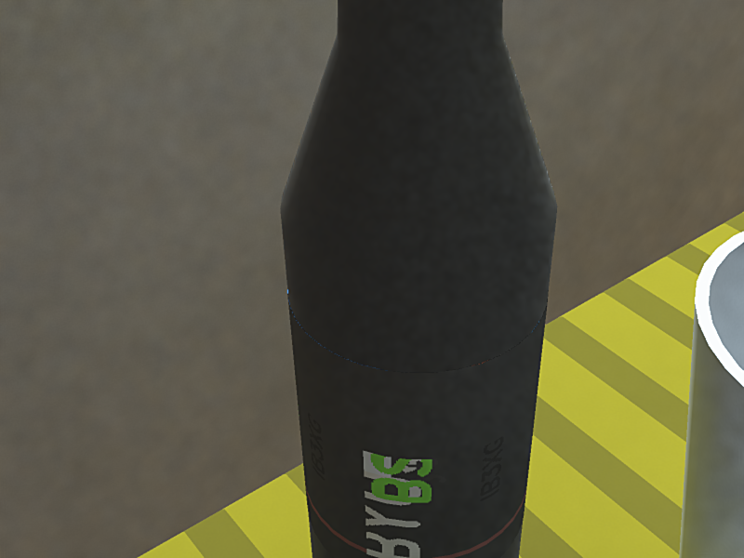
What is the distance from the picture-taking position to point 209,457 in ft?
2.34

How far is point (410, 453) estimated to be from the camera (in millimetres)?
229

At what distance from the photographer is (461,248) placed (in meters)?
0.20

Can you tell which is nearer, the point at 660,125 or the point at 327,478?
the point at 327,478

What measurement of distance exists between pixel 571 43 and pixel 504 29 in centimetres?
7.4

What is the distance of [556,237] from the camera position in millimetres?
848

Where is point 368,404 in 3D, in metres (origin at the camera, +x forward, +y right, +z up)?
(0.223, -0.001, -0.027)

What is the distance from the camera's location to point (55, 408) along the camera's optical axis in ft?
1.99

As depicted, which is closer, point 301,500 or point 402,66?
point 402,66

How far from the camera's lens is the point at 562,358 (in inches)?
15.13

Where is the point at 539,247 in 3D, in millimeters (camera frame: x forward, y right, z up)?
(209, 34, 6)

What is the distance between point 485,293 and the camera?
0.669 ft

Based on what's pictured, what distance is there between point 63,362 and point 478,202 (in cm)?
44.8

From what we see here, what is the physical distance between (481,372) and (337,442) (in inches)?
1.61

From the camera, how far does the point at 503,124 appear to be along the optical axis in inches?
7.72

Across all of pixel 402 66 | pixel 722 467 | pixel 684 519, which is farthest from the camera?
pixel 684 519

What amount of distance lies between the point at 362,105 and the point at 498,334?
5.6 cm

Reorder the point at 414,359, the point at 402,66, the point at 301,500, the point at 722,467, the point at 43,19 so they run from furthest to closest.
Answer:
the point at 43,19 > the point at 301,500 > the point at 722,467 > the point at 414,359 > the point at 402,66

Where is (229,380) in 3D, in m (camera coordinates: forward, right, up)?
(0.688, -0.096, -0.068)

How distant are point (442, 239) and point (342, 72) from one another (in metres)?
0.04

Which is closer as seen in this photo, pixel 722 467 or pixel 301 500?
pixel 722 467

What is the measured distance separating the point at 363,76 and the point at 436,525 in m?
0.11

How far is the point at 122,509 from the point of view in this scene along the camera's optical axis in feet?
2.25
